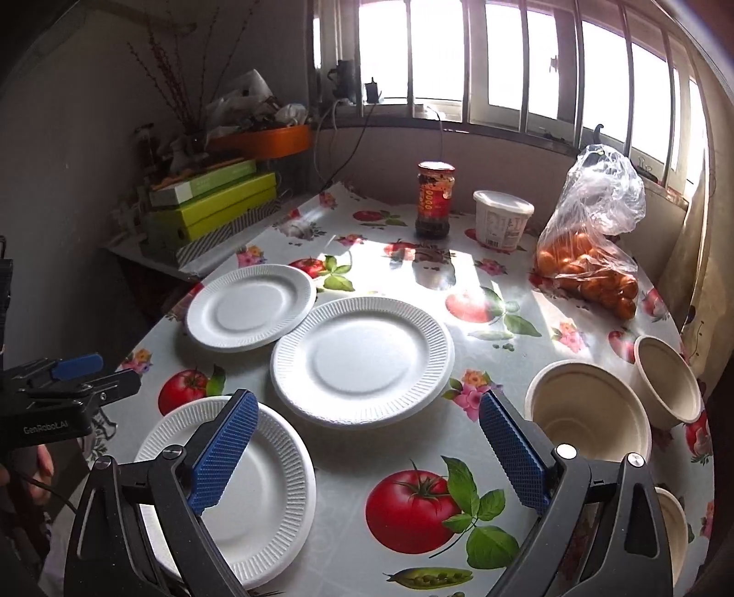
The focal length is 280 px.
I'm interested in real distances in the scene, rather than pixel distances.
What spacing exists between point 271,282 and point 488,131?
1.924 feet

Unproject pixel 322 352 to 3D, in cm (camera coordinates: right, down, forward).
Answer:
(-4.4, 4.1, 28.3)

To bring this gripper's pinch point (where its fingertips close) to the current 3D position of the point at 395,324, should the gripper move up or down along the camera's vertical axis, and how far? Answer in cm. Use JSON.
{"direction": "up", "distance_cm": 2.2}

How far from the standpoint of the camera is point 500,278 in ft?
1.295

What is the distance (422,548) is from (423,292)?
0.296 meters

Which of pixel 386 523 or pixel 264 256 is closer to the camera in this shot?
pixel 386 523

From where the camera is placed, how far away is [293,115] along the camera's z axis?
57.6cm

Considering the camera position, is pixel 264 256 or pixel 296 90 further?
pixel 296 90

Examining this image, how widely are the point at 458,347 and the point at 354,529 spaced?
0.672ft

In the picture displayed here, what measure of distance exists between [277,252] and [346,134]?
0.431 metres

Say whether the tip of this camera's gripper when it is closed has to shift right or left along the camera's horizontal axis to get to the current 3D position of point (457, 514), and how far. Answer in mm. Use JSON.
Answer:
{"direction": "right", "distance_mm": 64}

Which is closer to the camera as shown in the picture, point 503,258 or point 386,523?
point 386,523

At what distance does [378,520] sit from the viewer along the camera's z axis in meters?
0.159

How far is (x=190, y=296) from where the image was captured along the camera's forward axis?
0.357 meters

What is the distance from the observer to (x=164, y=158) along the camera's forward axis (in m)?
0.715

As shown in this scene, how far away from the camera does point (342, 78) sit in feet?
1.930

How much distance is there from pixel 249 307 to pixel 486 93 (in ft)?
2.431

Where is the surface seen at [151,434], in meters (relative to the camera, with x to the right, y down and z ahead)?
(-0.201, 0.114, 0.188)

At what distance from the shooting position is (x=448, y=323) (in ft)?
1.046

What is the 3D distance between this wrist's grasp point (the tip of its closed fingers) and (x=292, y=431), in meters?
0.113

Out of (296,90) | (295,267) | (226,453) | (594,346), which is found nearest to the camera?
(226,453)

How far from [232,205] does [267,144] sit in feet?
0.616

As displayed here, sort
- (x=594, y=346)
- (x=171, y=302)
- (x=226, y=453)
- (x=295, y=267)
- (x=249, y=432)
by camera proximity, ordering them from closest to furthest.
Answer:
(x=226, y=453), (x=249, y=432), (x=594, y=346), (x=295, y=267), (x=171, y=302)

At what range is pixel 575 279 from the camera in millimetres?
350

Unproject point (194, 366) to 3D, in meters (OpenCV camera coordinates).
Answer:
(-0.194, 0.062, 0.273)

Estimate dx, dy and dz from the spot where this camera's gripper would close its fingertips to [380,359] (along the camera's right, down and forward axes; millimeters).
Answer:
(13, 9, 143)

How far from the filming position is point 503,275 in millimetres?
402
